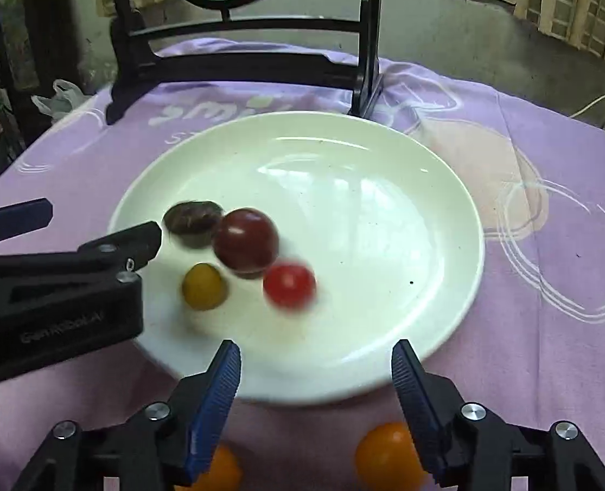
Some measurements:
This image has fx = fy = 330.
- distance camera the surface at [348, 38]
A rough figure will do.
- roughly 0.84 m
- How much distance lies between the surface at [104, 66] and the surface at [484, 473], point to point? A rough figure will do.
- roughly 1.65 m
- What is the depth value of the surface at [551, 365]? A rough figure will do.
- roughly 0.16 m
